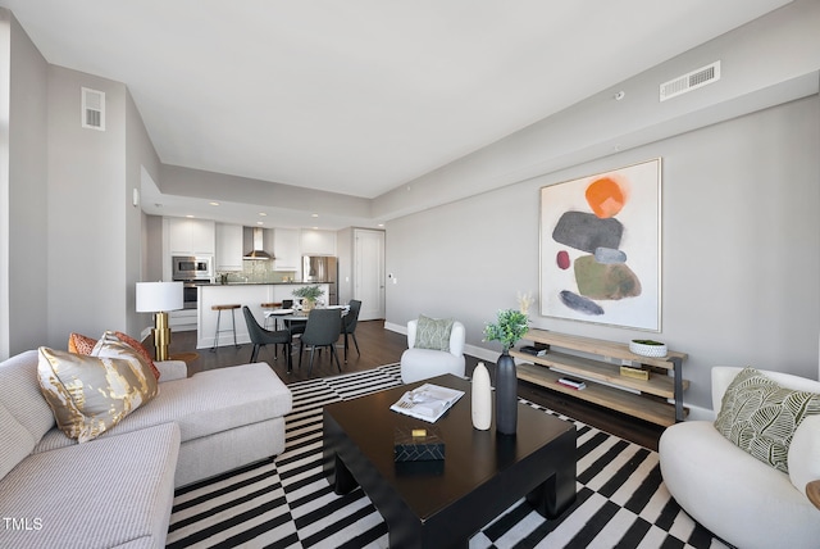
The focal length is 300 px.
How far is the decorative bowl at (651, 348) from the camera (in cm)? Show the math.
Edges: (628, 346), (668, 350)
True size ≈ 33.3 cm
Size in pixels = √((668 − 628)² + (350 − 346)²) = 40 px
Distance = focal length × true size / size in pixels = 300 × 33.3 / 40 = 249.8 cm
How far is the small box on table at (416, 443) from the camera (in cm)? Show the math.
Edges: (393, 446), (444, 443)
True size ≈ 23.2 cm
Size in pixels = √((444 − 393)² + (446 − 443)²) = 51 px
Distance = focal length × true size / size in pixels = 300 × 23.2 / 51 = 136.5 cm
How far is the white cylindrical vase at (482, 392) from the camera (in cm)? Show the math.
Edges: (481, 362), (481, 430)
True size ≈ 37.6 cm
Size in pixels = 430 − 362 = 68 px
Distance = focal length × true size / size in pixels = 300 × 37.6 / 68 = 165.9 cm
